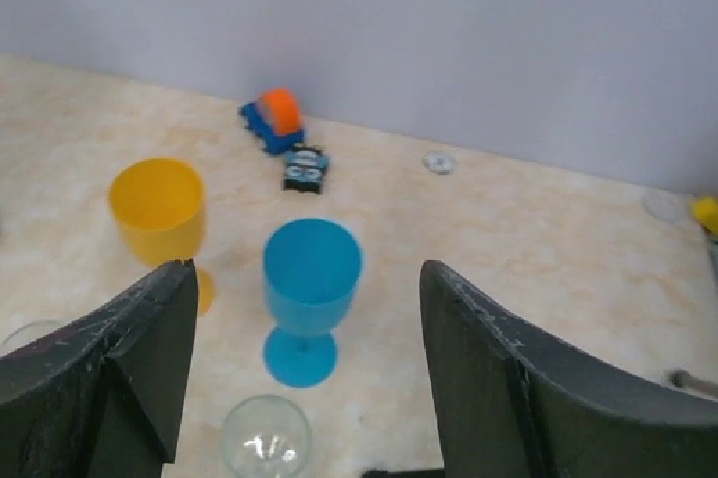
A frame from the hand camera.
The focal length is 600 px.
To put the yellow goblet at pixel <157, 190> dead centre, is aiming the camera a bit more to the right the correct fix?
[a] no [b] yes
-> [a] no
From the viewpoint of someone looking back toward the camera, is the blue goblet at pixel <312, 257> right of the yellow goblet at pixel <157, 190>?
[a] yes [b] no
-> [b] no
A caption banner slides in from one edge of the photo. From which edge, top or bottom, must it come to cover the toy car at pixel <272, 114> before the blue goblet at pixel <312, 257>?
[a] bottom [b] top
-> [b] top
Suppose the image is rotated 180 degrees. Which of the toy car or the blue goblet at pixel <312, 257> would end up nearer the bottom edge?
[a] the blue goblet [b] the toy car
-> [b] the toy car
